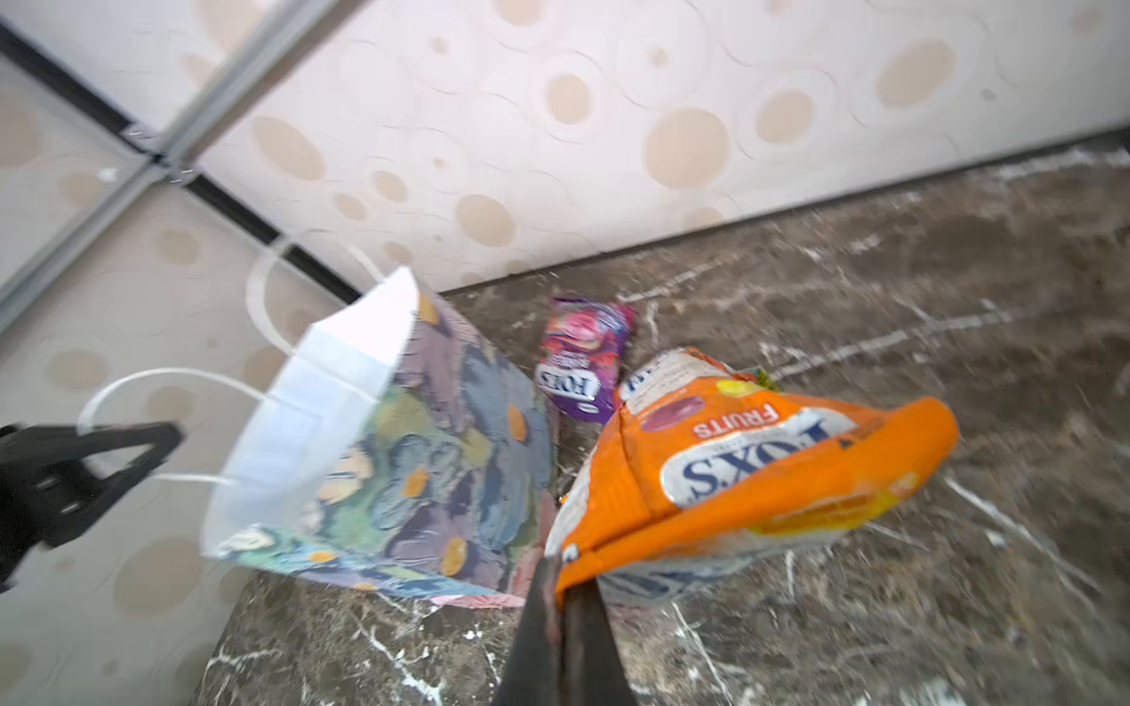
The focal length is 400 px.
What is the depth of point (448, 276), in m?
0.81
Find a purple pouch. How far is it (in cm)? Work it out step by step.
Pixel: (584, 360)
Edge pixels: (568, 414), (594, 301)
Apparent size = √((594 − 568)² + (414 − 301)²) = 116 px
Actual size ≈ 14.1 cm
Depth = focal length × actual size ÷ apparent size = 400 × 14.1 ÷ 116 = 48.6 cm
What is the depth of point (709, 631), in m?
0.33
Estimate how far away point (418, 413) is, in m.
0.28
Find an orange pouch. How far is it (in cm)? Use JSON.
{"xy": [764, 465], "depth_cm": 8.6}
